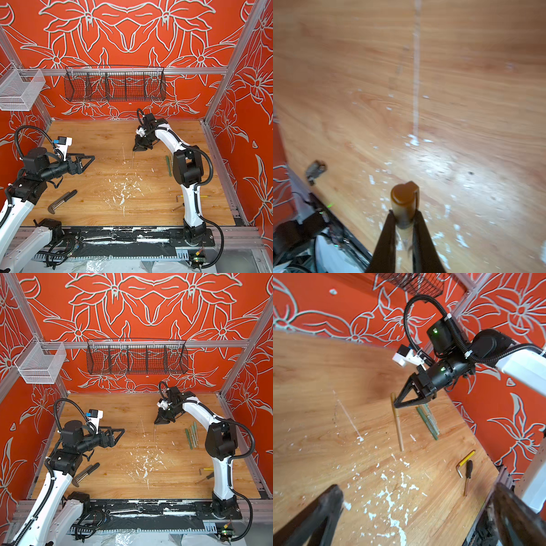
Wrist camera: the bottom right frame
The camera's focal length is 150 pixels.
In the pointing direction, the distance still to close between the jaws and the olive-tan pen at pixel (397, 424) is 35.4 centimeters.
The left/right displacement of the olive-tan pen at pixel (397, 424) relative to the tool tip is 4.9 centimeters left.
